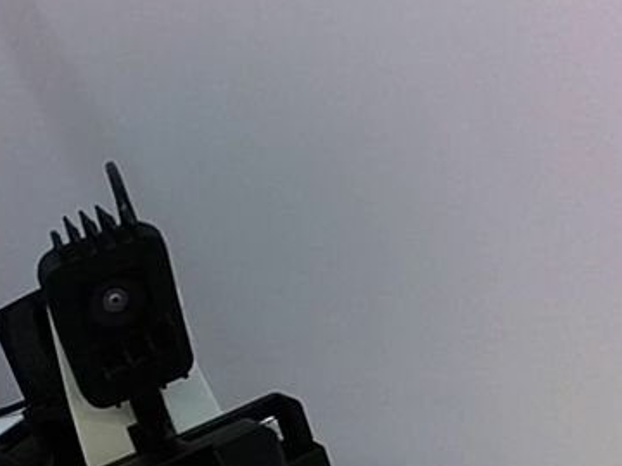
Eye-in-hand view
Prompt: In this photo, does the surface at column 194, row 306 lie less than 33 cm from the point the shot was taken from? Answer yes or no.
Response: no

Prompt: quick q: the surface at column 258, row 465 farther from cam than the surface at column 379, row 390? Answer yes or no.
Response: no

Prompt: How far does the surface at column 30, row 365 lie from the point of view of this shot?
Response: about 23.7 cm

Prompt: Tell me if the surface at column 128, row 390 is nearer to the camera than 7 cm. Answer yes or no.
Response: no

Prompt: What depth would a depth sensor at the camera report for the surface at column 261, row 207?
Response: about 47.0 cm

